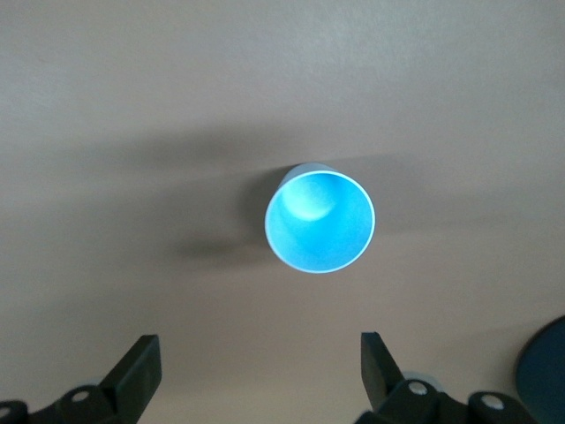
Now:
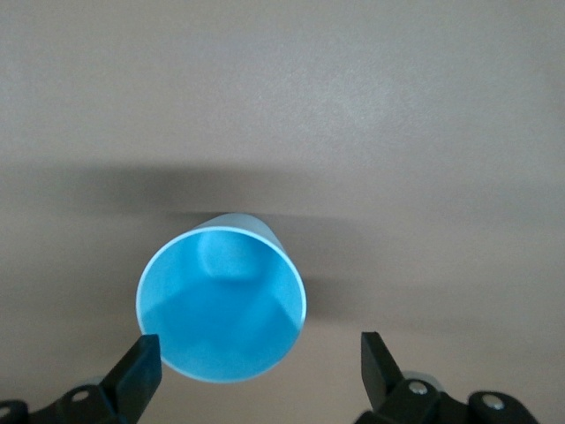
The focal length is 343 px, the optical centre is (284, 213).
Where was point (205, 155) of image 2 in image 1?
[274, 123]
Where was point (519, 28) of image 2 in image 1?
out of view
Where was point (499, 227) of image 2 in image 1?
[511, 138]
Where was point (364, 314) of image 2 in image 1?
[410, 223]
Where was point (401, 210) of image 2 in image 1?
[429, 138]
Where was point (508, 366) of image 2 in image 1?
[530, 246]
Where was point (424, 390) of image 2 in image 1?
on the gripper
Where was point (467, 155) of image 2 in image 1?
[478, 85]
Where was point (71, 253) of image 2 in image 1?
[190, 212]
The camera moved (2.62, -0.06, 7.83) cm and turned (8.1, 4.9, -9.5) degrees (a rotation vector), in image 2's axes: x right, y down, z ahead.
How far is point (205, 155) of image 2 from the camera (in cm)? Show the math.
Same point in image 1: (274, 123)
Lens distortion: small
Without the rotation = (274, 123) rotated by (-8.1, -4.9, 9.5) degrees = (256, 170)
Shift in x = 256 - 205 = 51 px
Pixels from centre = 256 - 284 = -28 px
Depth = (focal length * move right - pixels from centre * move ahead) / shift = (343 * 2.62 - (-28) * 7.83) / 51 = (898.66 - (-219.24)) / 51 = 1117.9 / 51 = 21.9 cm
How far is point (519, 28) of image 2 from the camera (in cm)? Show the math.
Same point in image 1: out of view, so can't triangulate
Depth by eye ≈ 20.6 cm
